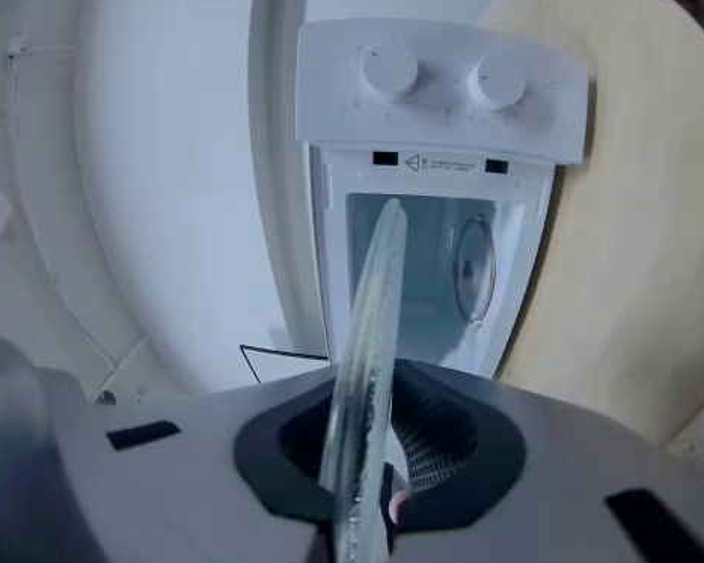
**Estimate the camera's range to pixel <210, 380>. Use a full sentence.**
The camera is separated from pixel <210, 380> by 1834 millimeters.

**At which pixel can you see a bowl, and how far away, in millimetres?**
No bowl in view, so I can't say.

**Any knobs in view?**
yes

